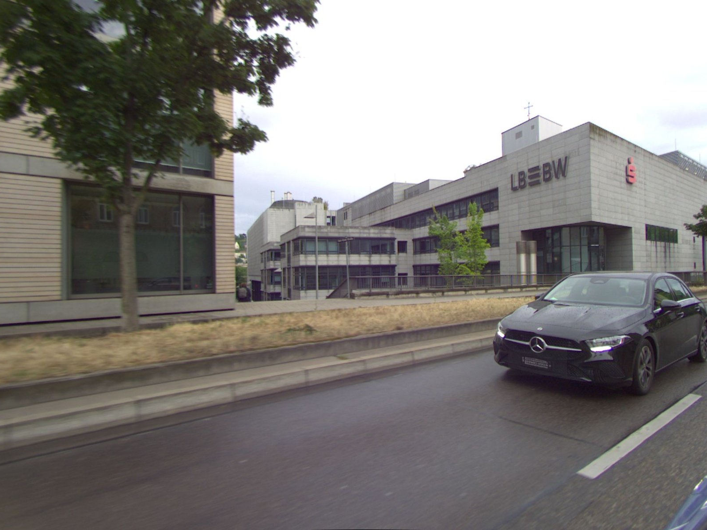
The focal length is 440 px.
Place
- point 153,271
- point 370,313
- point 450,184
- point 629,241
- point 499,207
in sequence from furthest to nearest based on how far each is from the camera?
point 450,184 → point 499,207 → point 629,241 → point 153,271 → point 370,313

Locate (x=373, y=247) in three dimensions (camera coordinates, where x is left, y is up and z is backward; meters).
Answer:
(-3.12, 2.42, -65.83)

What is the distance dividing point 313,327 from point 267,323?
5.31 ft

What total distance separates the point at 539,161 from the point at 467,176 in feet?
37.8

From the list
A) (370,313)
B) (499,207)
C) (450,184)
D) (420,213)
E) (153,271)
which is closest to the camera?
(370,313)

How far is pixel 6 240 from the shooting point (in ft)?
37.1

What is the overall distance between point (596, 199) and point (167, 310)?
3210cm

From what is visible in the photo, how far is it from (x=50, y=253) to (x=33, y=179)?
1900 mm

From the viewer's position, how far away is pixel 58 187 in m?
12.0

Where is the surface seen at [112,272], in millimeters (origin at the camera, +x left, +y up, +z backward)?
(7052, -219, -13123)

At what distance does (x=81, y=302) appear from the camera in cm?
1224

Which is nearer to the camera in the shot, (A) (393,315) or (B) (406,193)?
(A) (393,315)

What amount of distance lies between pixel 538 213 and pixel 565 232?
9.14 ft

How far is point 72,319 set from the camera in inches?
493

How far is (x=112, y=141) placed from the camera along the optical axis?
769 centimetres

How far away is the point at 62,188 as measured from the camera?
1208cm

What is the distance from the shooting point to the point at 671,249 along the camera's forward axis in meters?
44.7

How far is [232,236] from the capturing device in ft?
49.1

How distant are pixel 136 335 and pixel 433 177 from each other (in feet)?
192

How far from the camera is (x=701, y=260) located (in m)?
51.8

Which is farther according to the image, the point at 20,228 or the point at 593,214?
the point at 593,214

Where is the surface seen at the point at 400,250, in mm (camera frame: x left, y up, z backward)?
(-7238, 2213, -67279)

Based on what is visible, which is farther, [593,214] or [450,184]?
[450,184]
